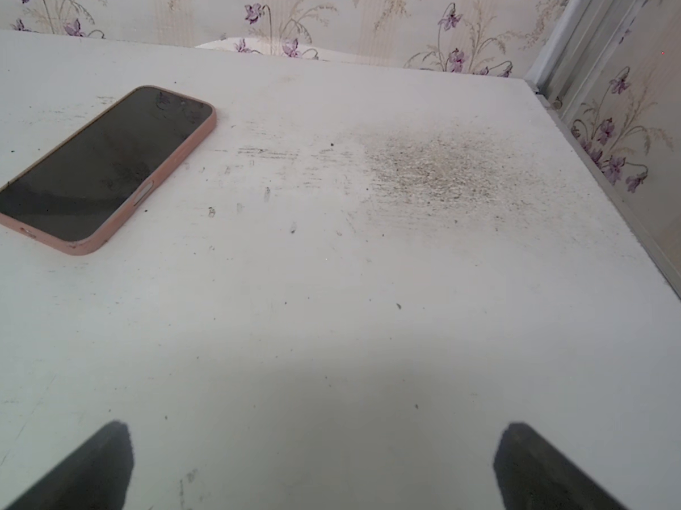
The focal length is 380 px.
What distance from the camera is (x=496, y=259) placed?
256mm

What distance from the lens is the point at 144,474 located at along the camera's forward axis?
15.7 cm

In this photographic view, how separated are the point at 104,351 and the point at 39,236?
0.083m

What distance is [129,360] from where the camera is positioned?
18.1cm

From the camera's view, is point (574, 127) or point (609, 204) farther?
point (574, 127)

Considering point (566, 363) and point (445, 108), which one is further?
point (445, 108)

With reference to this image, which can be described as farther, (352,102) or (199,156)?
(352,102)

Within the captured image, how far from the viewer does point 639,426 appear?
20.5 cm

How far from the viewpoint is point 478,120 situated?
1.165ft

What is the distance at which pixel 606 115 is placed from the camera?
0.418 m

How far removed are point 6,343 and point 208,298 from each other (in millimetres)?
95

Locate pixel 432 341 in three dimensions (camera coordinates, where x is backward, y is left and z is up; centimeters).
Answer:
(-21.4, -4.8, -4.3)

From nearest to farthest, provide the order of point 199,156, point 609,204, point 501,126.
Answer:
point 199,156 < point 609,204 < point 501,126

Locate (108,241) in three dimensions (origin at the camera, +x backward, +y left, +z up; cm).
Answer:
(-21.7, 13.9, 0.8)

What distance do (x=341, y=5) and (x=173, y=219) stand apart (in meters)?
0.296

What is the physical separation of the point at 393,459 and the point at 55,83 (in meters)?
0.367

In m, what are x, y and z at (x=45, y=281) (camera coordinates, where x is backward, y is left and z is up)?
(-0.196, 0.160, -0.013)

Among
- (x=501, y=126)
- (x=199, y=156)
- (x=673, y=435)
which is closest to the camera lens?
(x=673, y=435)

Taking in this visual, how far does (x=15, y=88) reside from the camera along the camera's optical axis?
0.288 m

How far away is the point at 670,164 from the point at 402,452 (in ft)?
1.153

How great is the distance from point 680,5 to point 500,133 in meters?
0.185

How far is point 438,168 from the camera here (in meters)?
0.303

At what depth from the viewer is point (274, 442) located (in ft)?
0.565
